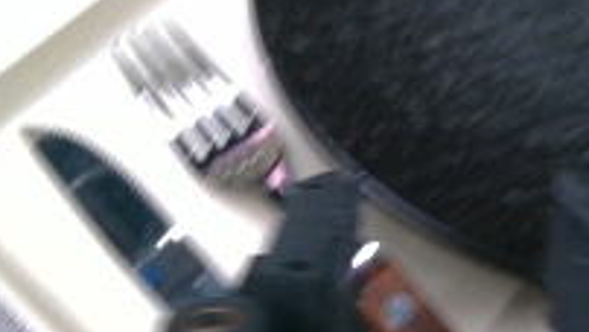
Prompt: Distance from camera: which is greater, the fork near column 202, row 115 or the point at column 322, row 246? Answer in JSON.
Response: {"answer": "fork near column 202, row 115"}

Prompt: Which of the point at column 476, row 208 and the point at column 255, row 123 is at the greater distance from the camera? Answer in JSON.
Response: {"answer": "point at column 255, row 123"}

Prompt: Camera-to-wood-handled knife near column 109, row 205 range (centimetres)? Roughly is fine. Answer in JSON.
Response: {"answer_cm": 17}

Prompt: How far is the point at column 278, row 135 from where the picture was taken (centimetres)? Roughly is fine. Answer in JSON.
Response: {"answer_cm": 18}

Prompt: Is the point at column 225, row 231 out past 25cm from the camera? Answer in JSON.
Response: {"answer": false}

Prompt: how far away is the point at column 549, row 33 from the camera in this shot
(in centimetres) Roughly is fine. Answer in JSON.
Response: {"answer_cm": 17}

